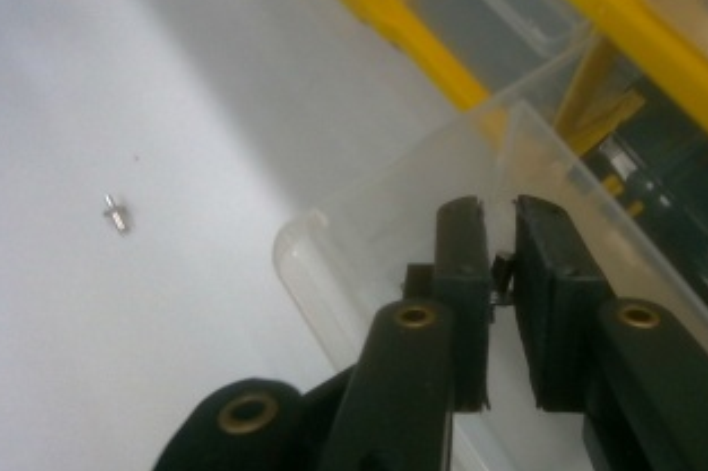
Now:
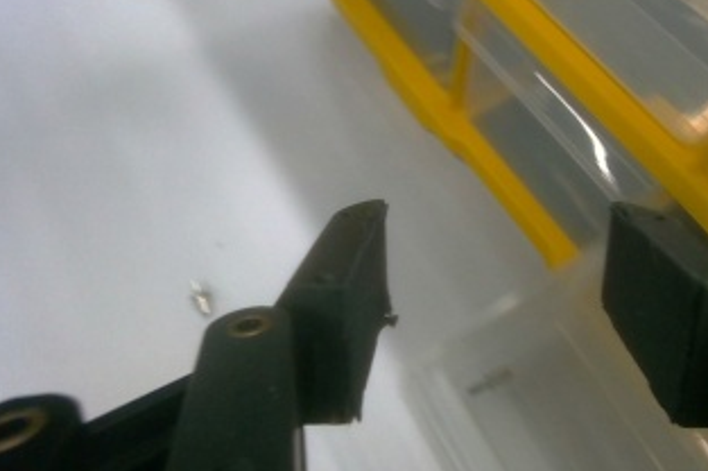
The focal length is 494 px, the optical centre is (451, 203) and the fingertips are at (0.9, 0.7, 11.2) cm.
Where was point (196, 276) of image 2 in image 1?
[111, 192]
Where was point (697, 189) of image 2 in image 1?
[624, 11]
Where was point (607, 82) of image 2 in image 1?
out of view
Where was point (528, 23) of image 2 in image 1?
out of view
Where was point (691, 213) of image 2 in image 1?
[621, 44]
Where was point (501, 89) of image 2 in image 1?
out of view
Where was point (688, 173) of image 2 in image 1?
out of view
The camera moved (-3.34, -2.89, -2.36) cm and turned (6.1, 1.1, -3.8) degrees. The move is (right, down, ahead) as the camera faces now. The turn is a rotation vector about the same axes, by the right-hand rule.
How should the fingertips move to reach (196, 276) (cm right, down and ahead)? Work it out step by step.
In image 1: (111, 192)
Lens distortion: small
With the camera's turn undone = (111, 192) rotated by (-6.1, -1.1, 3.8) degrees = (96, 222)
Disparity in x = 96 − 196 = -100 px
Pixels from centre = 96 − 451 = -355 px
Depth = (focal length × move right − pixels from centre × move ahead) ÷ disparity = (494 × (-3.34) − (-355) × (-2.36)) ÷ (-100) = (-1649.96 − 837.8) ÷ (-100) = -2487.76 ÷ (-100) = 24.9 cm
Right of the camera = (x − centre x) × depth ÷ focal length = (196 − 451) × 24.9 ÷ 494 = -12.9 cm
Down from the camera = (y − centre y) × depth ÷ focal length = (276 − 203) × 24.9 ÷ 494 = 3.7 cm
From the fingertips = (right, down, depth) − fingertips = (-12.9, 3.7, 24.9) − (0.9, 0.7, 11.2) = (-13.8, 3.0, 13.7) cm
Is that point where the fingertips would close? no
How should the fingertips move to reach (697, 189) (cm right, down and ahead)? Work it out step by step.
In image 1: (624, 11)
Lens distortion: small
With the camera's turn undone = (624, 11) rotated by (-6.1, -1.1, 3.8) degrees = (618, 81)
Disparity in y = 81 − 189 = -108 px
Pixels from centre = 81 − 203 = -122 px
Depth = (focal length × move down − pixels from centre × move ahead) ÷ disparity = (494 × (-2.89) − (-122) × (-2.36)) ÷ (-108) = (-1427.66 − 287.92) ÷ (-108) = -1715.58 ÷ (-108) = 15.9 cm
Right of the camera = (x − centre x) × depth ÷ focal length = (697 − 451) × 15.9 ÷ 494 = 7.9 cm
Down from the camera = (y − centre y) × depth ÷ focal length = (189 − 203) × 15.9 ÷ 494 = -0.5 cm
From the fingertips = (right, down, depth) − fingertips = (7.9, -0.5, 15.9) − (0.9, 0.7, 11.2) = (7.0, -1.2, 4.7) cm
Is that point where the fingertips would close? no
